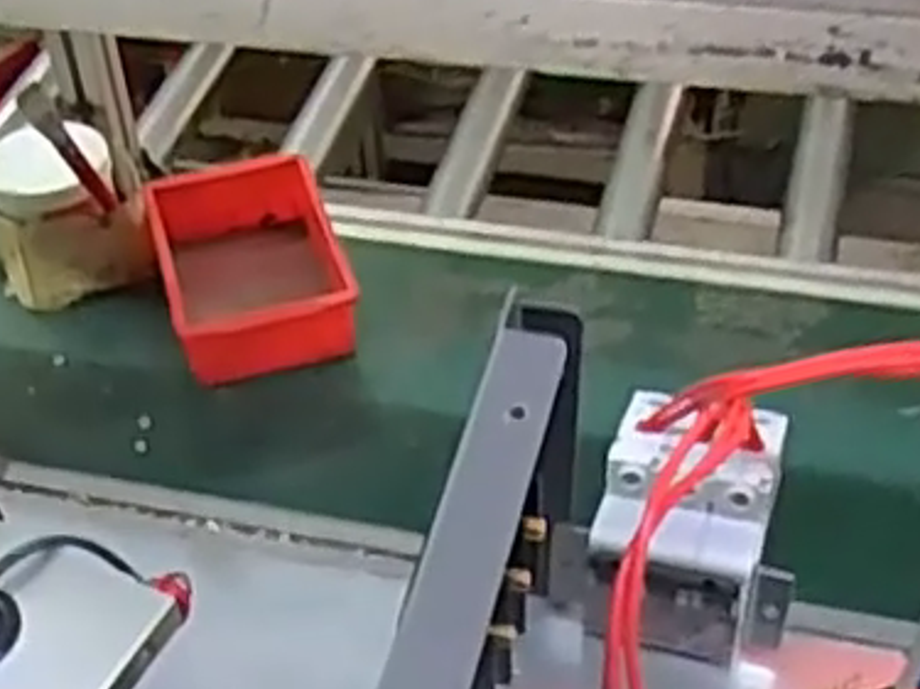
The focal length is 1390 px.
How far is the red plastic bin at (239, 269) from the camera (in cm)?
106.0
